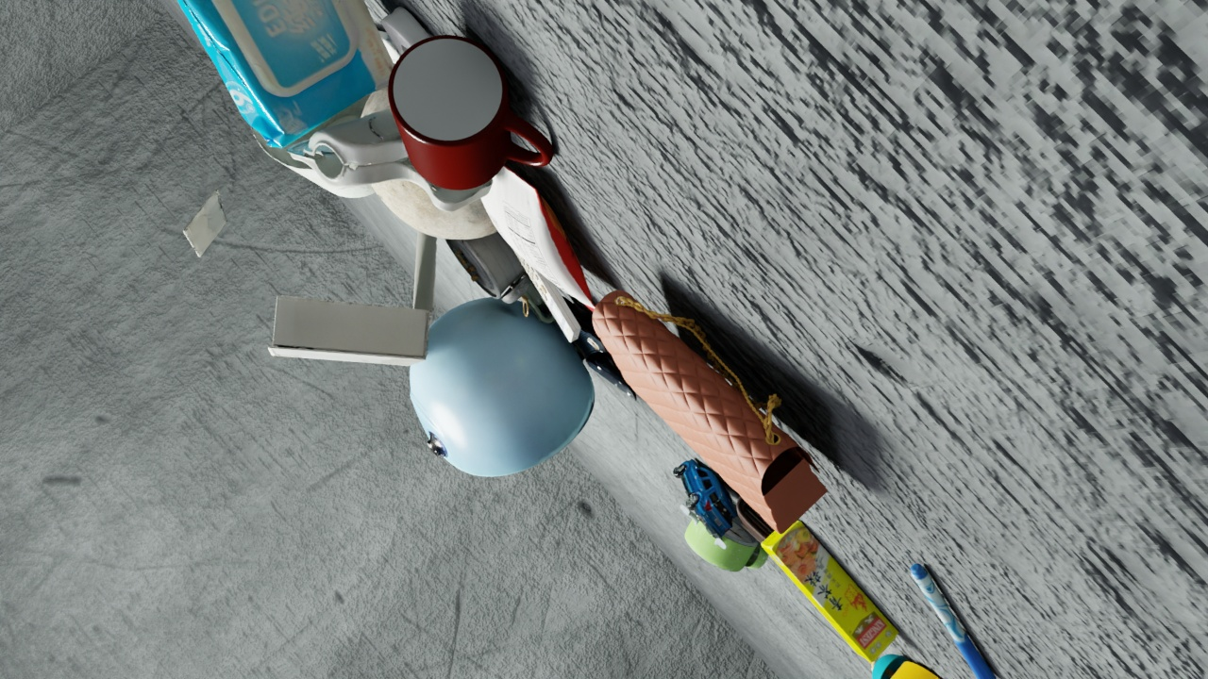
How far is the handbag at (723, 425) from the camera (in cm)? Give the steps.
Edge pixels: (599, 301), (808, 510)
True size ≈ 20.2 cm
Size in the image = sqrt((808 - 599)^2 + (510 - 301)^2) = 296 px
Focal length ≈ 870 px
Depth = focal length * true size / size in the image = 870 * 20.2 / 296 = 59.4 cm
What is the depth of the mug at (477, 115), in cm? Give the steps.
Edge pixels: (410, 47), (495, 175)
True size ≈ 10.1 cm
Size in the image = sqrt((495 - 410)^2 + (175 - 47)^2) = 154 px
Depth = focal length * true size / size in the image = 870 * 10.1 / 154 = 57.1 cm
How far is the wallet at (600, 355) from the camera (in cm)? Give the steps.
Edge pixels: (573, 297), (625, 392)
True size ≈ 11.2 cm
Size in the image = sqrt((625 - 573)^2 + (392 - 297)^2) = 108 px
Depth = focal length * true size / size in the image = 870 * 11.2 / 108 = 90.2 cm
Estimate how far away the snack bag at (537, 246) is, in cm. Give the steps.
Edge pixels: (492, 179), (593, 307)
True size ≈ 13.5 cm
Size in the image = sqrt((593 - 492)^2 + (307 - 179)^2) = 163 px
Depth = focal length * true size / size in the image = 870 * 13.5 / 163 = 72.1 cm
